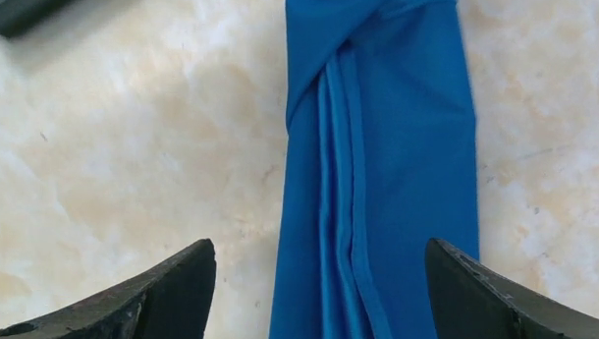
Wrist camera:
Measured from the camera, the point at 251,267 is 20.6 cm away.
The point at 405,333 sits 18.2 cm from the camera.
The point at 516,263 lies at roughly 20.0 cm from the camera.
From the viewpoint of this photo, the point at 351,141 is 19.7 cm away.
A string stretched from the point at 393,65 to the point at 516,263 would measure 11.4 cm.
